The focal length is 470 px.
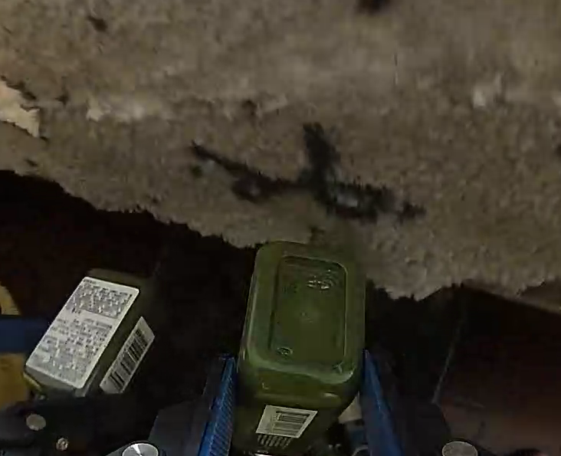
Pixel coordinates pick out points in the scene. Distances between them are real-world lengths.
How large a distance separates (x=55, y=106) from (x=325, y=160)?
13.6 centimetres

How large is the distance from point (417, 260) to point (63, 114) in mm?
173

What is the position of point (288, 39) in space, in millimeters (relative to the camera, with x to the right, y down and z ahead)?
(2, -51, 120)

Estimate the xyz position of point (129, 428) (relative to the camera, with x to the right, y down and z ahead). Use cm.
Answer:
(-6.2, 8.1, 17.3)

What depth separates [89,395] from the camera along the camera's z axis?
0.157 meters

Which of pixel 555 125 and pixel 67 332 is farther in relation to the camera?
pixel 67 332

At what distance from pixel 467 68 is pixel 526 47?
0.054ft

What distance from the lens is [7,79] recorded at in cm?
19.8

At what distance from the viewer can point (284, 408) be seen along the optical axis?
0.110 m

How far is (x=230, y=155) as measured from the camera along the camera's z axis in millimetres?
185

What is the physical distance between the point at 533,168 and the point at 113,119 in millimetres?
163

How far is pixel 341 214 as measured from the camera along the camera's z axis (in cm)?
17.7

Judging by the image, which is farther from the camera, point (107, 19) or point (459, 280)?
point (459, 280)

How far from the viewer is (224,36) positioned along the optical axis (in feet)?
0.422

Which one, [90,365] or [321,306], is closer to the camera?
[321,306]

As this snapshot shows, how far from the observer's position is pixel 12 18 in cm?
15.5

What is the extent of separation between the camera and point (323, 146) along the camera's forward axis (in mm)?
154

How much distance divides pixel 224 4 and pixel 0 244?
2.512 feet

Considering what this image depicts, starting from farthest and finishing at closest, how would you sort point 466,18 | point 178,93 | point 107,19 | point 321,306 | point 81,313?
point 81,313, point 178,93, point 107,19, point 321,306, point 466,18

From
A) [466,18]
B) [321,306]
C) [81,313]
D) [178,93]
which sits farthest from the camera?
[81,313]

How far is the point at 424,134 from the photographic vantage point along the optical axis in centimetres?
12.9

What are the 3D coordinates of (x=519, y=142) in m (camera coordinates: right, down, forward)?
(0.064, -0.024, 0.115)

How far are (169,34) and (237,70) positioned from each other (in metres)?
0.025
